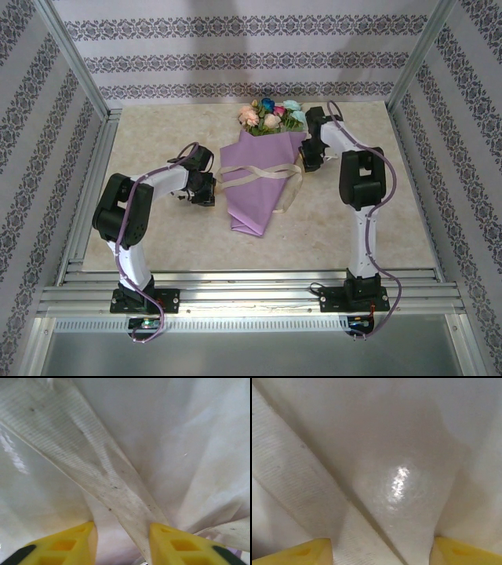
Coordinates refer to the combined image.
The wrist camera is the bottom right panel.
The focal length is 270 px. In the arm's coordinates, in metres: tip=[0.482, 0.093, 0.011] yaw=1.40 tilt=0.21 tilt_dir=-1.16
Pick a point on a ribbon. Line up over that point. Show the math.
Ribbon: pixel (263, 455)
Spot straight below the gripper: (380, 549)
Error right in the image ≈ -0.035 m
Error up in the image ≈ 0.037 m
Image right, in the arm's axes = (cos(yaw), sin(yaw)) = (cos(1.40), sin(1.40)) = (0.170, 0.985)
Image up, in the arm's axes = (-sin(yaw), cos(yaw)) = (-0.985, 0.170)
Move = error right × image right + error up × image up = -0.035 × (0.170, 0.985) + 0.037 × (-0.985, 0.170) = (-0.042, -0.028) m
Target = tip + move = (0.482, 0.093) + (-0.042, -0.028) = (0.440, 0.065) m
Length of the move = √((-0.042)² + (-0.028)²) = 0.050 m
Lined up before moving (within 0.02 m)? 0.050 ≥ 0.02, so no
